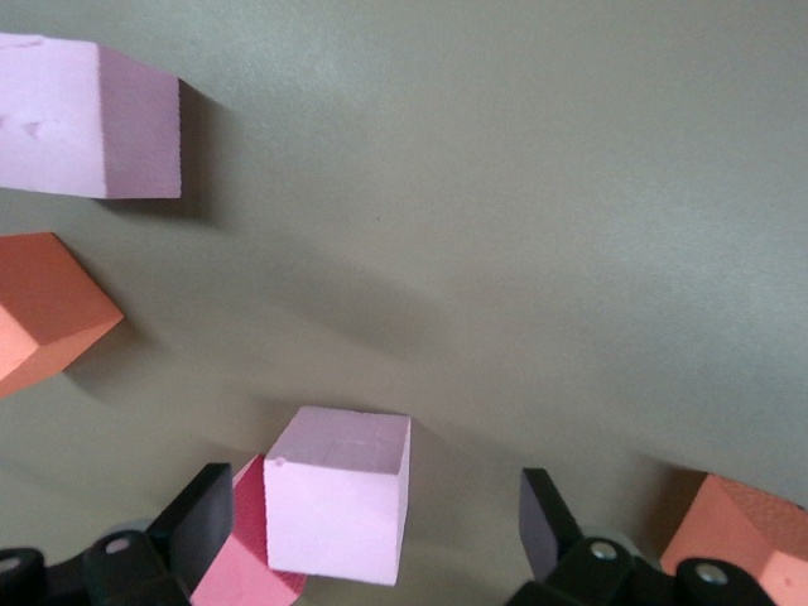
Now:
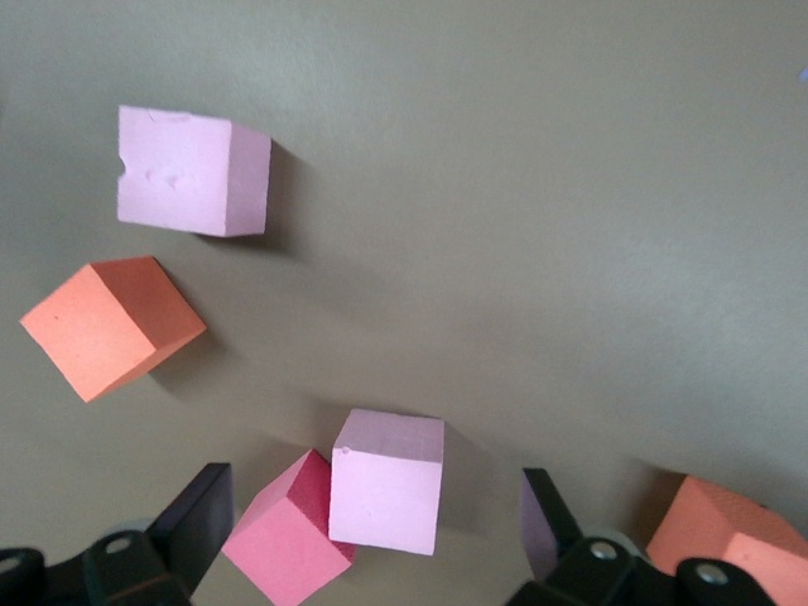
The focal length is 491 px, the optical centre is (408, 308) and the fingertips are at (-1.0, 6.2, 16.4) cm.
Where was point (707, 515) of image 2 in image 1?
[733, 521]
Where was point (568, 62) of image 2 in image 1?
out of view
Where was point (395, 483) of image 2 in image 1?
[343, 500]
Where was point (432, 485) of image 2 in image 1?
[389, 500]
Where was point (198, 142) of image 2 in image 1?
[58, 73]
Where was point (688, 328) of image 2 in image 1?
[708, 295]
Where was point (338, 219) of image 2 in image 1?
[268, 175]
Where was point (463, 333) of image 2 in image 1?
[429, 311]
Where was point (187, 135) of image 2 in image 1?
[43, 65]
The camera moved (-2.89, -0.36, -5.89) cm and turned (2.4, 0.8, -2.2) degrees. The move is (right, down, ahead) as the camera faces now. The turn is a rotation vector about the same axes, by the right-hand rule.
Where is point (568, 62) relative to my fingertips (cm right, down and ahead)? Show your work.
Same point in image 1: out of view, so can't triangulate
Depth by eye: about 28.2 cm
Right of the camera: about 9.3 cm
Down from the camera: about -14.3 cm
Offset = (right, down, depth) - fingertips = (9.3, -14.3, 28.2) - (-1.0, 6.2, 16.4) = (10.3, -20.5, 11.8) cm
If I closed now, would that point be between the fingertips? no
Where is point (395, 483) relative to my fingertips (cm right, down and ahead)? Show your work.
Same point in image 1: (343, 500)
Lens distortion: small
With the camera's turn undone = (343, 500) rotated by (-2.4, -0.8, 2.2) degrees = (327, 522)
Disparity in x = 327 - 395 = -68 px
Pixels from centre = 327 - 408 = -81 px
Depth = (focal length * move right - pixels from centre * move ahead) / disparity = (491 * (-2.89) - (-81) * (-5.89)) / (-68) = (-1418.99 - 477.09) / (-68) = -1896.08 / (-68) = 27.9 cm
Right of the camera = (x - centre x) * depth / focal length = (395 - 408) * 27.9 / 491 = -0.7 cm
Down from the camera = (y - centre y) * depth / focal length = (483 - 308) * 27.9 / 491 = 9.9 cm
Offset = (right, down, depth) - fingertips = (-0.7, 9.9, 27.9) - (-1.0, 6.2, 16.4) = (0.3, 3.7, 11.5) cm
If I closed now, would that point be between the fingertips? no
